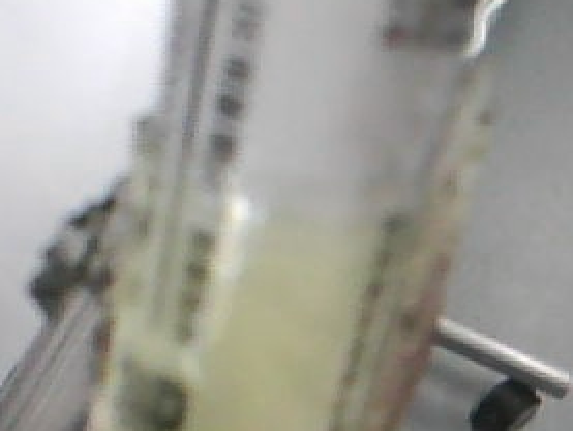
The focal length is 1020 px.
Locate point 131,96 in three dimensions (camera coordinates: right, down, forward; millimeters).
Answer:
(-37, -29, 244)

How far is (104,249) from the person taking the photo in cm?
12.4

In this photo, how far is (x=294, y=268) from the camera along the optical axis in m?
0.057

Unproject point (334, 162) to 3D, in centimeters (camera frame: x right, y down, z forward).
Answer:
(0.2, -0.3, 5.5)

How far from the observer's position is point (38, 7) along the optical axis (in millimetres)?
228

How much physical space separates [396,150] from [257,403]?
0.017m

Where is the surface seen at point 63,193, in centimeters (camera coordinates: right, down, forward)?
(-5.0, -0.5, 22.8)

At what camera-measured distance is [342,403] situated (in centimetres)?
6.1

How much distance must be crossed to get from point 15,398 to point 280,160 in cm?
17.3

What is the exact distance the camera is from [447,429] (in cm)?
105.0

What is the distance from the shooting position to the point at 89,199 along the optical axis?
0.233 m

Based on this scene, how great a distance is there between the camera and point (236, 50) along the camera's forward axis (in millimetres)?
54

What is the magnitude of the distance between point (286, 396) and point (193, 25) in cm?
2.2

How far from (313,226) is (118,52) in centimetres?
19.5

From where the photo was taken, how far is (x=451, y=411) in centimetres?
105.2

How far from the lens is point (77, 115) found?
0.233 metres
